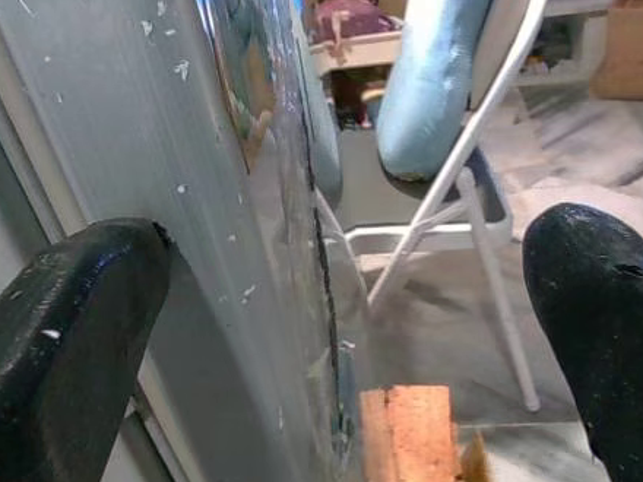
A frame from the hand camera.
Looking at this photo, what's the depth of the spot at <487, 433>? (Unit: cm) Roughly 105.9 cm from the viewpoint.
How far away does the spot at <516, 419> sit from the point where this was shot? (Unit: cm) Approximately 107.3 cm.
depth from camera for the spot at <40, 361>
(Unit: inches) Roughly 2.5 in from the viewpoint.
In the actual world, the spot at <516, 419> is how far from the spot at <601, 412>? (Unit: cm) Best guess: 107.9 cm.
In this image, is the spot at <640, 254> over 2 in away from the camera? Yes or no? Yes.
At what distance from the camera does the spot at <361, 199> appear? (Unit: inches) 38.4 in.
